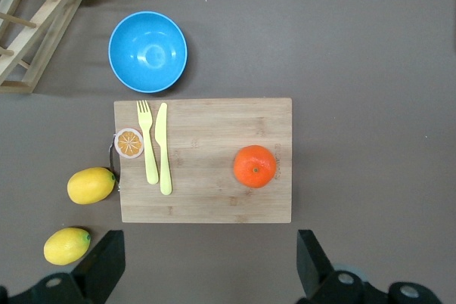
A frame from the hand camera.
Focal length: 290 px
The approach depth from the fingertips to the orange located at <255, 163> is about 32.4cm.
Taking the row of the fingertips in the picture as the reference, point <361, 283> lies below it.
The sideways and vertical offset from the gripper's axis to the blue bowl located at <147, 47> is 13.8cm to the left and 17.1cm up.
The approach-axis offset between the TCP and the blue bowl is 37.7cm.
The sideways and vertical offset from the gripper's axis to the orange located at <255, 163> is 5.2cm to the right and 2.9cm down.
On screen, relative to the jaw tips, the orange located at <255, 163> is higher.
